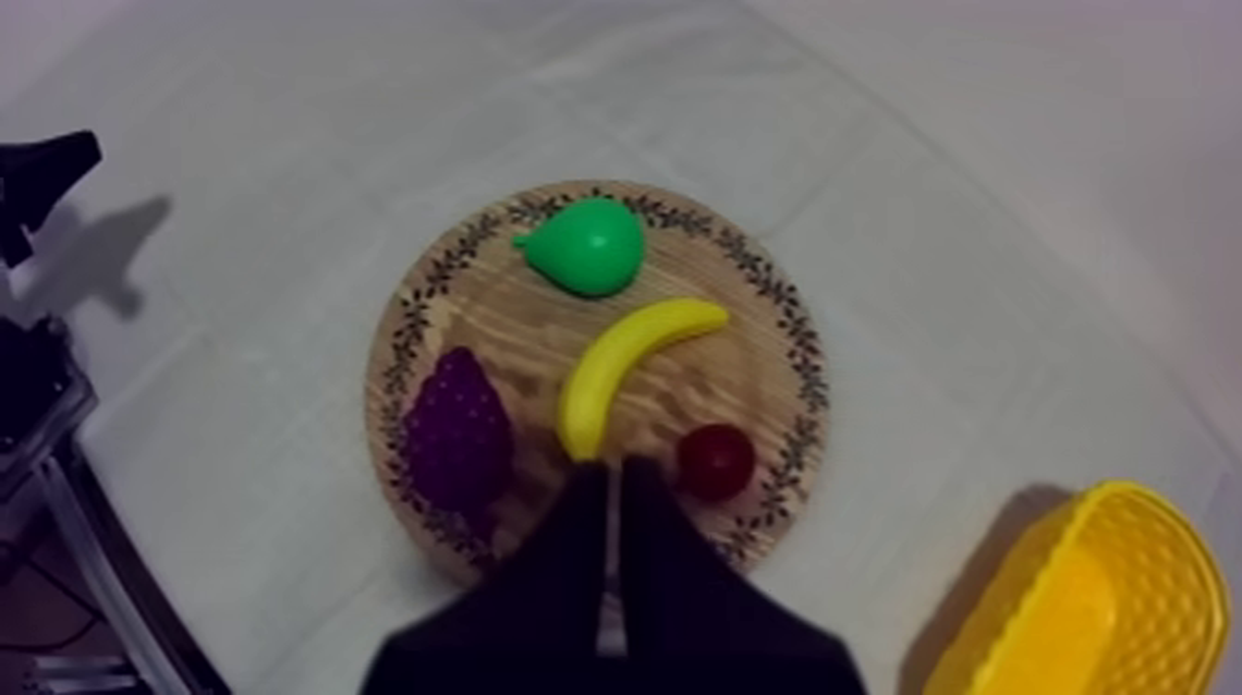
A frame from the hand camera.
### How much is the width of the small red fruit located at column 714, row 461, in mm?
46 millimetres.

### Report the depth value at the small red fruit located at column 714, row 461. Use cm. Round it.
42 centimetres.

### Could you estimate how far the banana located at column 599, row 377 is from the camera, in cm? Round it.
44 centimetres.

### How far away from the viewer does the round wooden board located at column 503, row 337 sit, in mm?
480 millimetres.

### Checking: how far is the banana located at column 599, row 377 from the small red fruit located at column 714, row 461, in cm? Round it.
9 centimetres.

